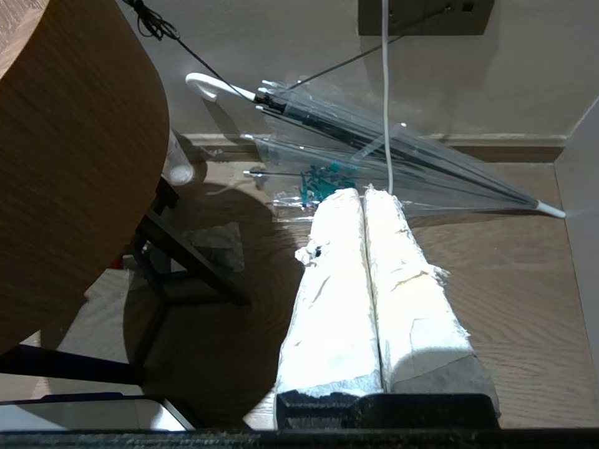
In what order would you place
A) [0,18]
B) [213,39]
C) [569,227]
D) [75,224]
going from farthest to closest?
[569,227] → [213,39] → [75,224] → [0,18]

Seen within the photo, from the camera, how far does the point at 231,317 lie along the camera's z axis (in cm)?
77.6

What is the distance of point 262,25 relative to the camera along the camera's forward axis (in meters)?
0.57

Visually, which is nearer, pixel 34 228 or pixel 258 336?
pixel 34 228

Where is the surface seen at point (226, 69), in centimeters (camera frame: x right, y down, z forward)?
(-11.9, -25.3, 66.5)

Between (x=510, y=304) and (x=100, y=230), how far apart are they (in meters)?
0.67

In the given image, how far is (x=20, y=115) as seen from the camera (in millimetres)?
222

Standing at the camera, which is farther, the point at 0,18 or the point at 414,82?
the point at 414,82

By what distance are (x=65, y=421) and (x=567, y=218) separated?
0.85 meters

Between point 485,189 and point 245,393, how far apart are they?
0.58 metres

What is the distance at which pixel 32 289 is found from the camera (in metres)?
0.28

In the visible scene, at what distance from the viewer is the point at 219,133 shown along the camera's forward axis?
0.85 metres

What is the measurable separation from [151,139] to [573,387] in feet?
2.42

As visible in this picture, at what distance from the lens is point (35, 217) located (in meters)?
0.26

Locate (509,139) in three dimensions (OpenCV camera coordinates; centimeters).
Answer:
(40.9, -16.6, 75.3)

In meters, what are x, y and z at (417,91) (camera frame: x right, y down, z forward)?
(0.199, -0.225, 0.667)

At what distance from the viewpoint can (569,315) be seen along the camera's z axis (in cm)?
67.7

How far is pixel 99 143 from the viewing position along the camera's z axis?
0.933 feet

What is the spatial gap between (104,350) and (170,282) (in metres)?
0.17

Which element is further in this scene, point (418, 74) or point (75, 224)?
point (418, 74)

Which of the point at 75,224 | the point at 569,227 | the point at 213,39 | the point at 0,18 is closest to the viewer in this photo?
the point at 0,18

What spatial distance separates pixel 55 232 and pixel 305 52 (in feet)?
1.52

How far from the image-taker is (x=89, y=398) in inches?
19.00
